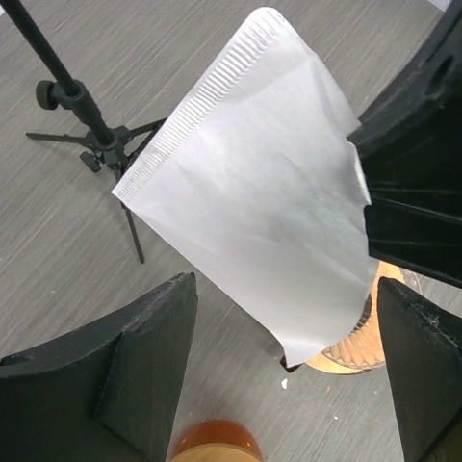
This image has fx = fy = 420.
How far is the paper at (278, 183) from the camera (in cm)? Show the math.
Actual size ≈ 8.1 cm
Opposite edges: (188, 95), (372, 276)
Size in the image = sqrt((372 - 188)^2 + (276 - 95)^2) = 258 px
Distance from the camera = focal length * actual size / size in the image = 420 * 8.1 / 258 = 13.2 cm
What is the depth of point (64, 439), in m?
0.064
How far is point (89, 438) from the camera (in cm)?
7.2
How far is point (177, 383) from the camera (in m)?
0.125
